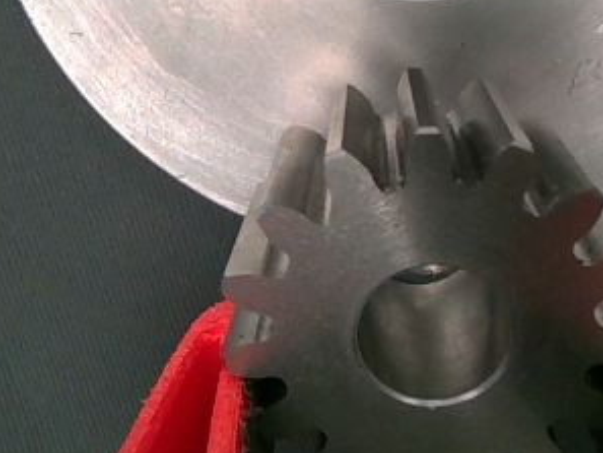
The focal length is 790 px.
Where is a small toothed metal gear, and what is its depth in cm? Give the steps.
Pixel: (421, 356)
Edge pixels: (263, 185), (591, 407)
Span in the image = √((591 − 263)² + (407 − 185)²) = 396 px
Actual span ≈ 3.9 cm
Distance = focal length × actual span / span in the image = 790 × 3.9 / 396 = 7.8 cm
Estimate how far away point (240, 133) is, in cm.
13.2
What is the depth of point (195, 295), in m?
0.146
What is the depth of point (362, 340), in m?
0.078
